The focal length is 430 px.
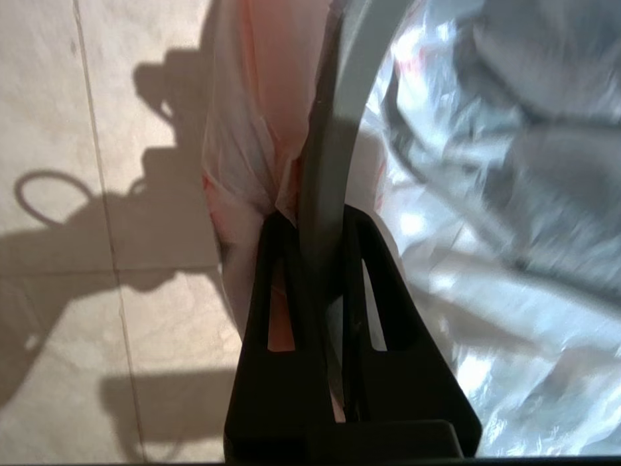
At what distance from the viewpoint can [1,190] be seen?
0.36 meters

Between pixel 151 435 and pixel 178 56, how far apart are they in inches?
15.37

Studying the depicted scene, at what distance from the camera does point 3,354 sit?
0.41 meters

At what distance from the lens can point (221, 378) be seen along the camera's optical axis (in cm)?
44.9

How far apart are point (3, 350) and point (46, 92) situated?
257mm

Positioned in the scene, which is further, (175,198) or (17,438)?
(17,438)

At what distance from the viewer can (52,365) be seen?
0.42 meters

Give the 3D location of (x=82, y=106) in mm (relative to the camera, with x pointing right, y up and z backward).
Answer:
(-195, 108, -356)

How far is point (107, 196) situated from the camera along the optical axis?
379 mm

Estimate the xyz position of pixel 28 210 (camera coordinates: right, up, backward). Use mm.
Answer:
(-255, 20, -372)

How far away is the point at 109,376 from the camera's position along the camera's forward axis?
0.43 m

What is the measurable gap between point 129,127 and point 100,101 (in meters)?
0.03

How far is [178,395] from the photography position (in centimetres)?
44.9

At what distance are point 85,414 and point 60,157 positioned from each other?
0.27 m

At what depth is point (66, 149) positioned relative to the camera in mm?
363

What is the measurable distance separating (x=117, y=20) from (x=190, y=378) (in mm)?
343

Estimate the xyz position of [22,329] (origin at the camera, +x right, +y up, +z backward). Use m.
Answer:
(-0.285, -0.095, -0.403)

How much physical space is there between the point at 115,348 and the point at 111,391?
0.05m

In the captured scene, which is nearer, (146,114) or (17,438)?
(146,114)

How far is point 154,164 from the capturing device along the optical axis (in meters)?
0.38

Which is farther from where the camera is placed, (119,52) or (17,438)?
(17,438)
